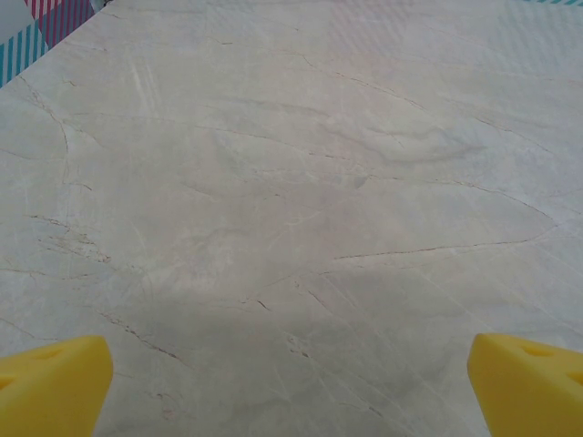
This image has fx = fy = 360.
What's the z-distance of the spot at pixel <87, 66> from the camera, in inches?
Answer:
Roughly 10.5 in from the viewpoint.
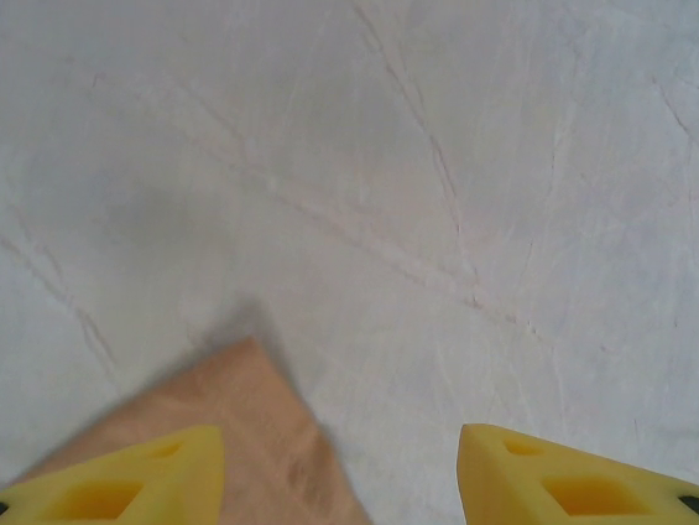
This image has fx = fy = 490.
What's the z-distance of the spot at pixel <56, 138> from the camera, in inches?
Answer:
Roughly 4.6 in from the viewpoint.
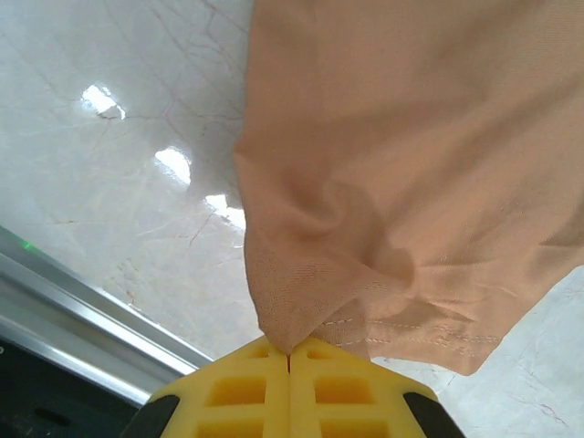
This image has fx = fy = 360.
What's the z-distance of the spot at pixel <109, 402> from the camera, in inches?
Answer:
Roughly 6.5 in from the viewpoint.
